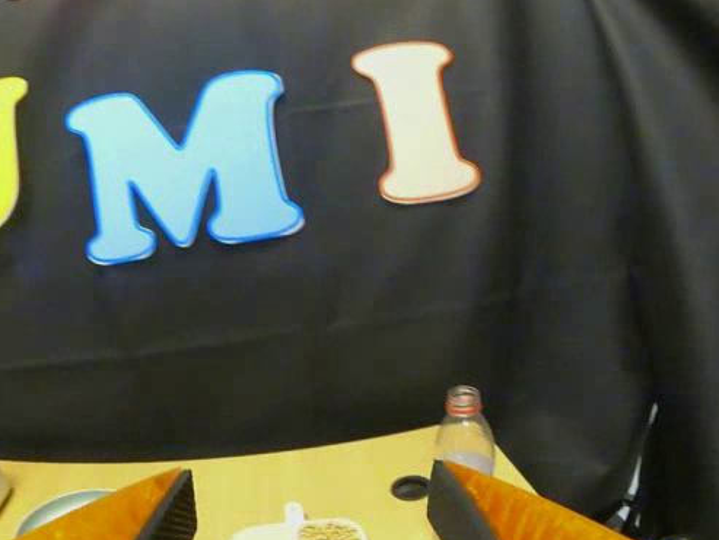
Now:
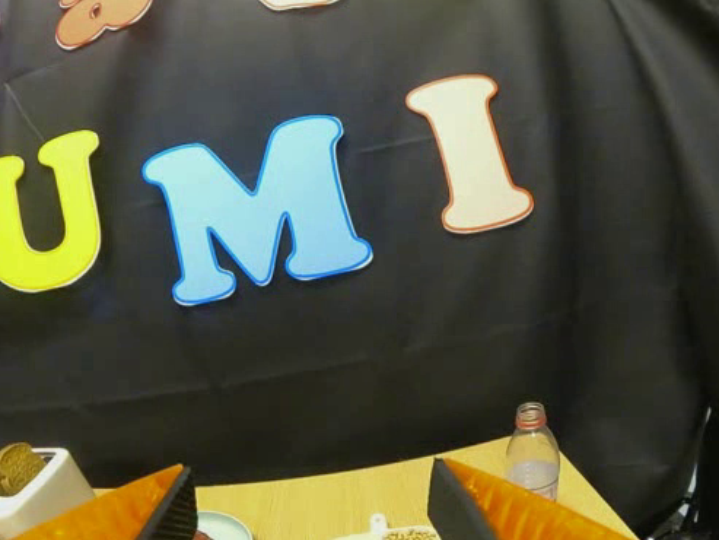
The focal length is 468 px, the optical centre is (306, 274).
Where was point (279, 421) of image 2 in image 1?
[192, 396]
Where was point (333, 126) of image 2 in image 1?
[272, 82]
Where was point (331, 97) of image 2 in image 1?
[274, 54]
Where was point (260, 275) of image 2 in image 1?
[181, 235]
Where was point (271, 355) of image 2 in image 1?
[186, 323]
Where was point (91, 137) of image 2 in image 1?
[19, 85]
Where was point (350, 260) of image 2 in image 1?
[279, 224]
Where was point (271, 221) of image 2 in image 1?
[197, 178]
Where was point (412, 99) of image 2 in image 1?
[358, 62]
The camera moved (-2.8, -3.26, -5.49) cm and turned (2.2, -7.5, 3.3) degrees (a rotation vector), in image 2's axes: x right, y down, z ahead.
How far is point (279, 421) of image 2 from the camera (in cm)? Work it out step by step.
In image 1: (192, 396)
Lens distortion: too large to triangulate
Depth by eye ≈ 78.4 cm
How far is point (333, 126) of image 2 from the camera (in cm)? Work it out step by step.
In image 1: (272, 82)
Lens distortion: too large to triangulate
Depth by eye ≈ 74.7 cm
